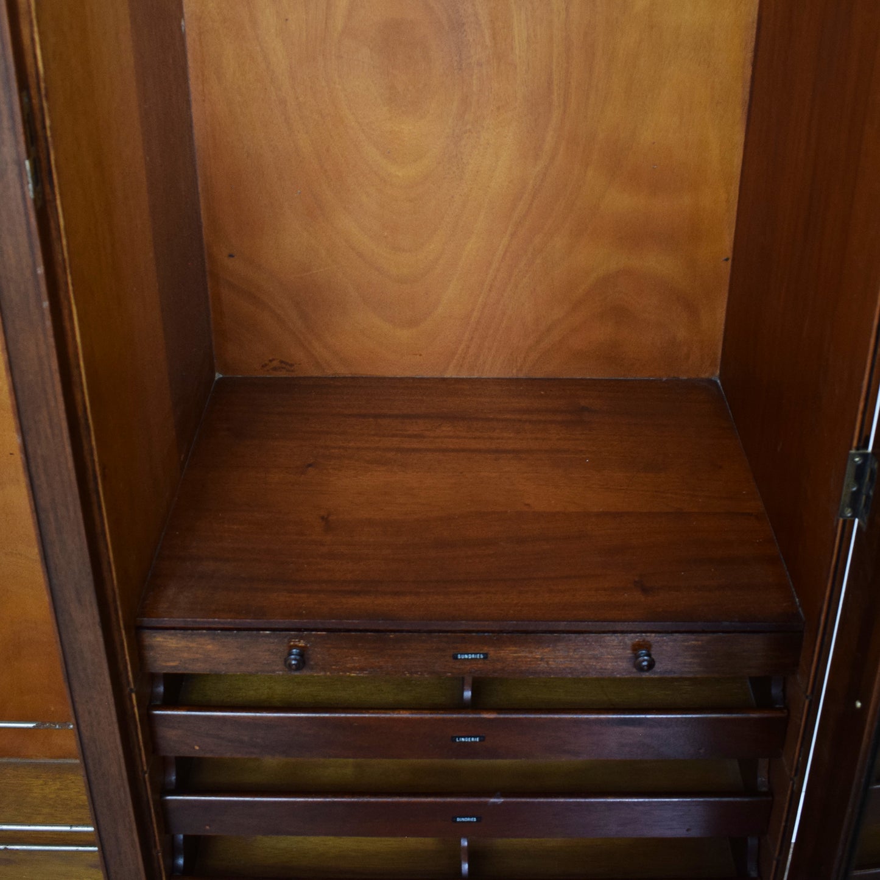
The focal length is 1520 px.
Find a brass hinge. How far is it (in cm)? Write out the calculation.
Location: (31, 150)
Edges: (25, 90), (38, 207)
Apparent span = √((38 - 25)² + (207 - 90)²) = 118 px
True span ≈ 7.8 cm
Depth = focal length × true span / apparent span = 1520 × 7.8 / 118 = 100.5 cm
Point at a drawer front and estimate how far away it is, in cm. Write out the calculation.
Location: (468, 650)
Edges: (145, 650), (795, 656)
Apparent span = √((795 - 145)² + (656 - 650)²) = 650 px
True span ≈ 51.8 cm
Depth = focal length × true span / apparent span = 1520 × 51.8 / 650 = 121.1 cm
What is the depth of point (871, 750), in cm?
112.9
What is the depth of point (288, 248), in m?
1.45
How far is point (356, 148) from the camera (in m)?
1.41
